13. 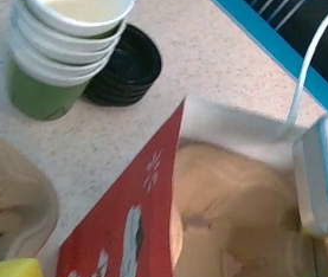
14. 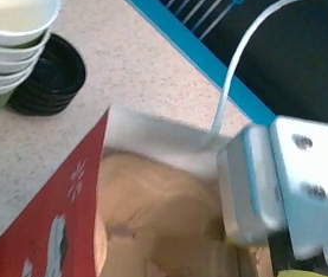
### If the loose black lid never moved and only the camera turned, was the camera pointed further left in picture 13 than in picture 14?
yes

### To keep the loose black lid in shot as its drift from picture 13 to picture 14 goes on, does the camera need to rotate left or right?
left

